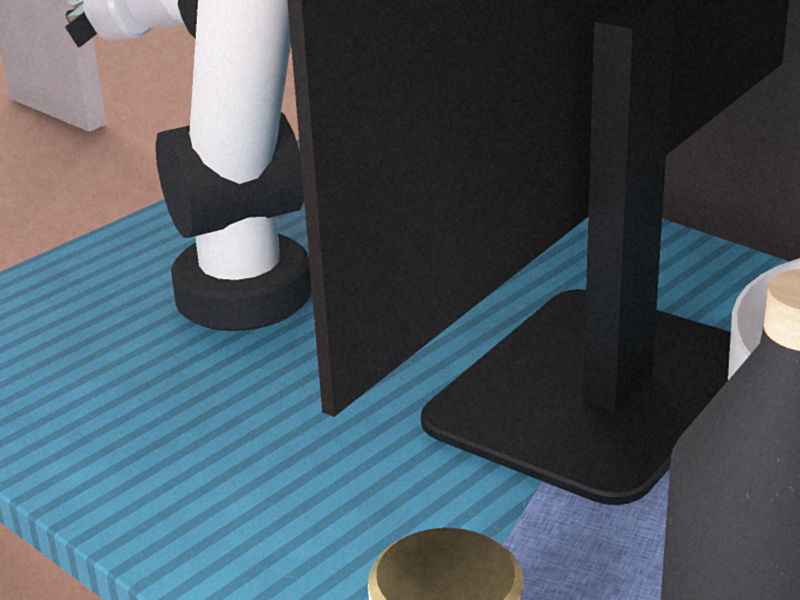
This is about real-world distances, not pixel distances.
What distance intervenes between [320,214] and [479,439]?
1.031 ft

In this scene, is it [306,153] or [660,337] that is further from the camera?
[660,337]

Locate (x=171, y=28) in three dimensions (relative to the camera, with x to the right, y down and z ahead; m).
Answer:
(-0.714, -0.849, 4.343)

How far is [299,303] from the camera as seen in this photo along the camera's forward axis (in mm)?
1087

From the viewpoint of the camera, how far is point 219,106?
0.96m

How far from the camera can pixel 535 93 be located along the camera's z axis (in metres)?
0.79

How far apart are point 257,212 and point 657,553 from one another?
401 millimetres

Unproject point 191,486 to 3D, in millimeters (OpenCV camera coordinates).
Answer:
(-136, 122, 907)

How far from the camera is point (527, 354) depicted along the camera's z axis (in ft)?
3.30

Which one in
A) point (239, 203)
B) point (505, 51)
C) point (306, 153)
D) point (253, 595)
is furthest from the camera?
point (239, 203)

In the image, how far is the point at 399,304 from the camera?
0.73 m

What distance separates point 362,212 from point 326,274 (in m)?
0.04

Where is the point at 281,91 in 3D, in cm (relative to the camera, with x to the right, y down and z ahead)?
(-8.3, -14.6, 97.0)

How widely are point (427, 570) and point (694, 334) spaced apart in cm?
42.4

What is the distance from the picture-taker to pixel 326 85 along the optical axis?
0.63 meters

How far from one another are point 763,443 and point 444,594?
21.2cm

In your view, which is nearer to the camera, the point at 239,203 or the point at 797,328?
the point at 797,328

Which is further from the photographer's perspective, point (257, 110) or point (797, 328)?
point (257, 110)

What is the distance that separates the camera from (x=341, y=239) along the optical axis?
0.67 m

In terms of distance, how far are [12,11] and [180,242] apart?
270.9 centimetres

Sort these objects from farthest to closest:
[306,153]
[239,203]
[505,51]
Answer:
[239,203] > [505,51] > [306,153]

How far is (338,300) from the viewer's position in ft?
2.23

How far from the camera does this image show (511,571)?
0.66 m
